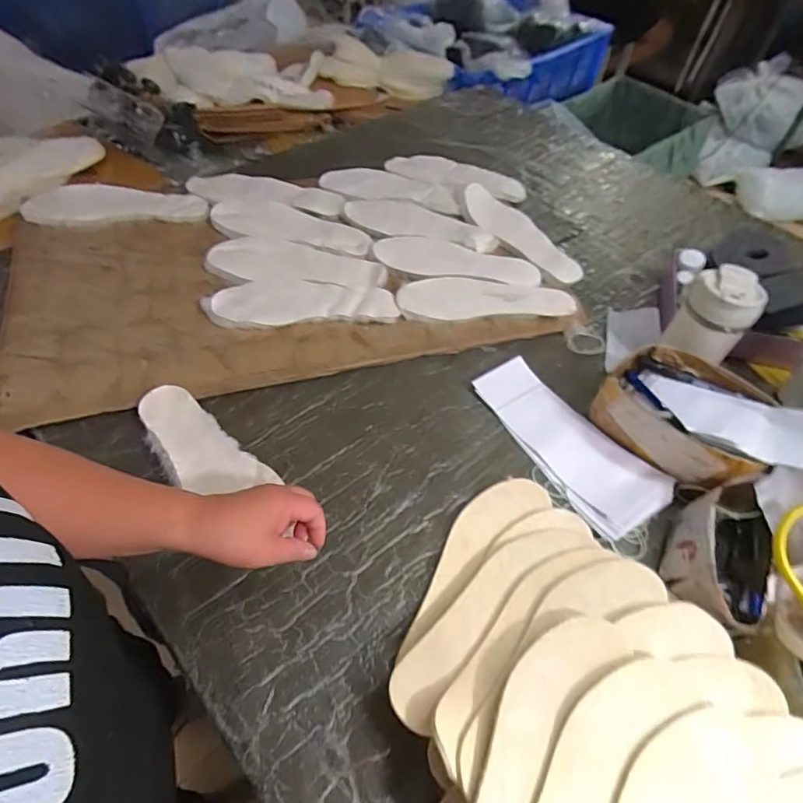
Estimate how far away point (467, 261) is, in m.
0.84
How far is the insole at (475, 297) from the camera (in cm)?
80.4
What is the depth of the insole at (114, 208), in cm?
84.3
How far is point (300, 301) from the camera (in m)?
0.76
